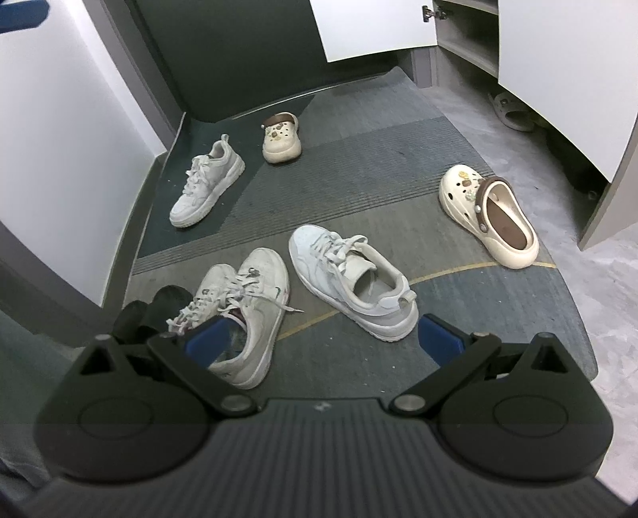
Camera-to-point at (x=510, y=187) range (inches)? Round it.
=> 18
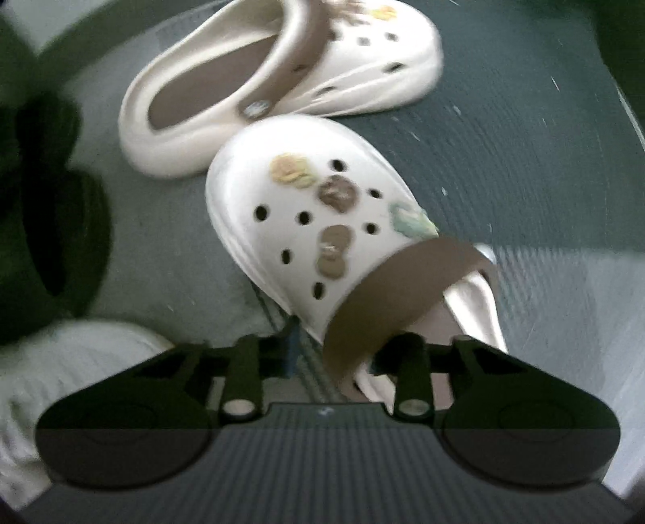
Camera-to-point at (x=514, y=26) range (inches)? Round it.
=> 12
